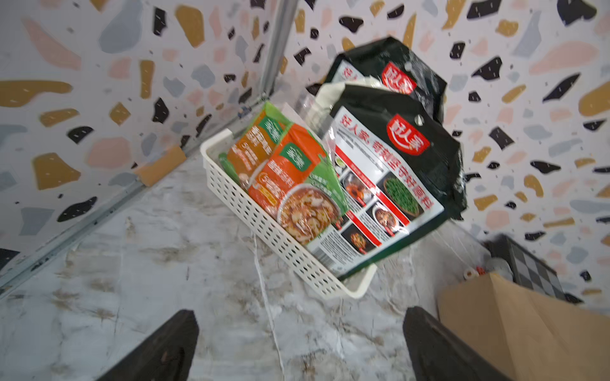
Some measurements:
Is it more than 100 mm from the camera to the spot at (160,86)? Yes or no?
Yes.
For this image, determine the depth of the spot at (449,250).
Around 508 mm.
So is the spot at (400,195) further from the camera than 500 mm, would you say? Yes or no?
No.
Estimate the camera's range to the spot at (116,89).
255 mm from the camera.
How far are the spot at (543,185) and the spot at (400,195) from each other?
Best guess: 467 mm.
